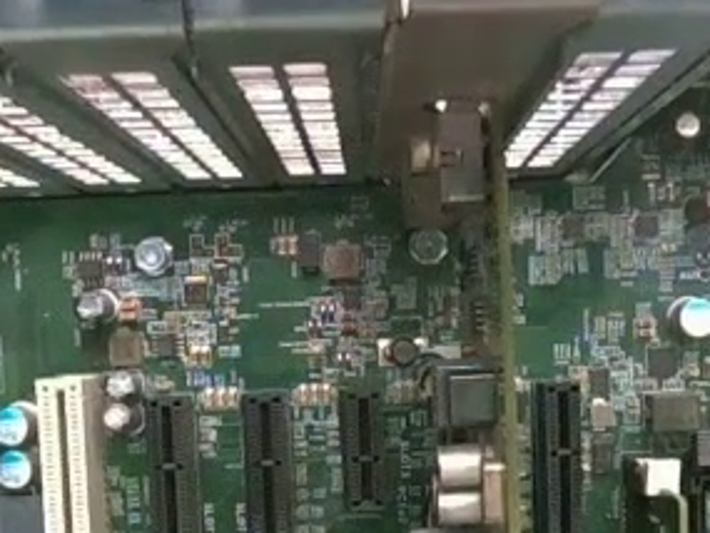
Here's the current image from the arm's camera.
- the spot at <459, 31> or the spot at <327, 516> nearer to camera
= spot at <459, 31>
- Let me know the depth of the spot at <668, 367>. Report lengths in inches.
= 8.1
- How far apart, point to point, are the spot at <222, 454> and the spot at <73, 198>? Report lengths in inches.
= 2.5
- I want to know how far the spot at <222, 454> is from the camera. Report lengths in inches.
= 8.2
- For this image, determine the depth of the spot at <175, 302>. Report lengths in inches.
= 8.3
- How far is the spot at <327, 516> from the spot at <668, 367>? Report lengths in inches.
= 3.1
